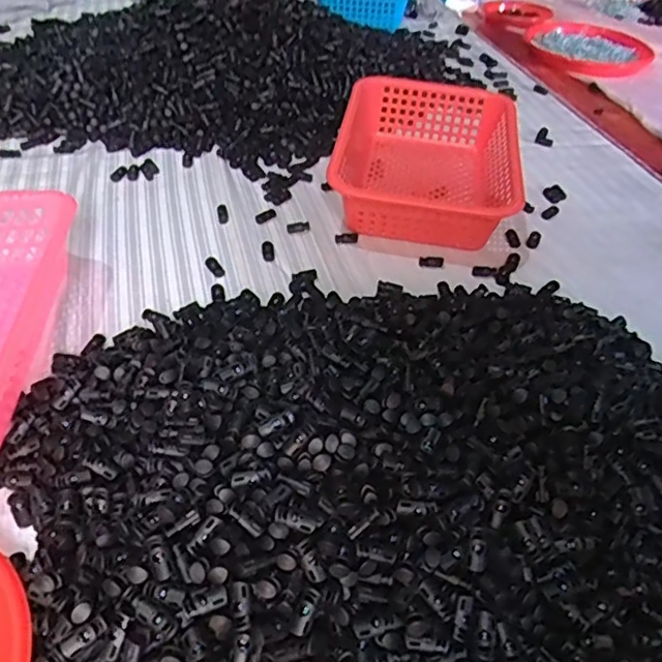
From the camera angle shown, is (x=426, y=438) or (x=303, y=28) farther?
(x=303, y=28)

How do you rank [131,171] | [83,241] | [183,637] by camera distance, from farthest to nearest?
[131,171], [83,241], [183,637]

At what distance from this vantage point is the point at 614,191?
0.875 metres

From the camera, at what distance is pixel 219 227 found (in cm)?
72.8

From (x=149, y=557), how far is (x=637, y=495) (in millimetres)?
333

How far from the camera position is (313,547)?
0.387 m

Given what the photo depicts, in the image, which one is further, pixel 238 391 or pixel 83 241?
pixel 83 241

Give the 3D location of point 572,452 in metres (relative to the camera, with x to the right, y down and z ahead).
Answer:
(0.172, 0.087, 0.446)

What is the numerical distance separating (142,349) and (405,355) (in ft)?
0.738

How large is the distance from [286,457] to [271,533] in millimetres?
54

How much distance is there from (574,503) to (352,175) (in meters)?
0.543

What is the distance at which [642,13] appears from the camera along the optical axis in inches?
56.36

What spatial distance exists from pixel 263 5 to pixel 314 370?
2.318 ft

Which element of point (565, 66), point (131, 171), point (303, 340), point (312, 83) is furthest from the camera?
point (565, 66)

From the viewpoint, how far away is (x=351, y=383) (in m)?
0.483

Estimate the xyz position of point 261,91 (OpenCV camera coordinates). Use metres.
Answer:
(-0.099, -0.340, 0.890)

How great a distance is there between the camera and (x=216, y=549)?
385 millimetres

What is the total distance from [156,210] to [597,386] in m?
0.526

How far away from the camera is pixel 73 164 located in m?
0.803

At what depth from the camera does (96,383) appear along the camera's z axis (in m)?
0.502

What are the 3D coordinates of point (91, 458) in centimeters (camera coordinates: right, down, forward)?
(-17.5, 9.3, 45.8)

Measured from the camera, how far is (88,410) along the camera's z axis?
49.0cm

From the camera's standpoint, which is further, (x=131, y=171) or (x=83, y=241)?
(x=131, y=171)
